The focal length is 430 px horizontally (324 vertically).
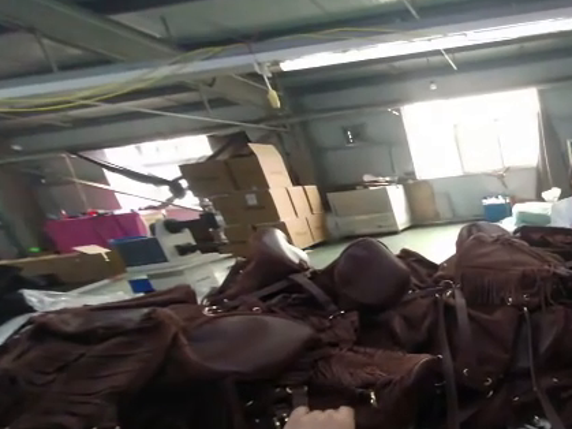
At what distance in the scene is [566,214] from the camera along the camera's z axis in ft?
5.45

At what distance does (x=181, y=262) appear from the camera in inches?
121.23

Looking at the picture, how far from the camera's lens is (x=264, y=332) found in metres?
0.72

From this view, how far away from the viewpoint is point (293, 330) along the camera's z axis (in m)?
0.73

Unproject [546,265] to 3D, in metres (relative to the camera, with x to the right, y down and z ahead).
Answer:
(0.450, 0.112, 0.700)

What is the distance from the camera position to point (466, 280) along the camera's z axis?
0.81 metres

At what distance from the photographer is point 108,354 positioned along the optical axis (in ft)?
2.19

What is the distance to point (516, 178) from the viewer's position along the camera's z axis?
6.19 m

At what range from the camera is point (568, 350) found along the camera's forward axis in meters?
0.59

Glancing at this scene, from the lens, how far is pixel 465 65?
5575mm
